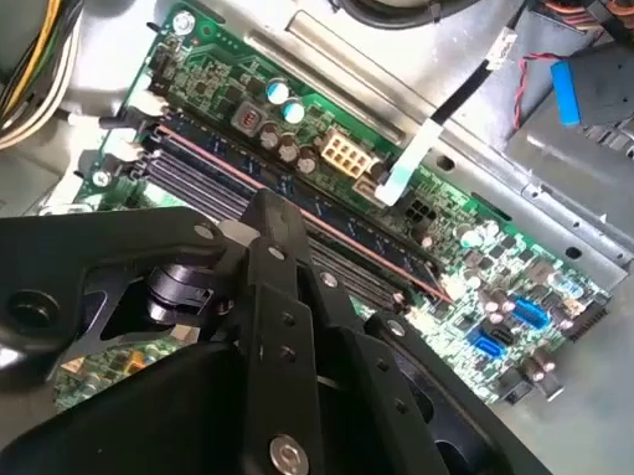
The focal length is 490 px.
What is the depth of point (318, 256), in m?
0.221
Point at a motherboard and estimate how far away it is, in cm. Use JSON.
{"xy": [494, 303], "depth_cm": 23.8}
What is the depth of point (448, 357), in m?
0.256
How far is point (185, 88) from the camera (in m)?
0.193
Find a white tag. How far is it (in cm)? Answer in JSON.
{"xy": [499, 52], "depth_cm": 17.5}
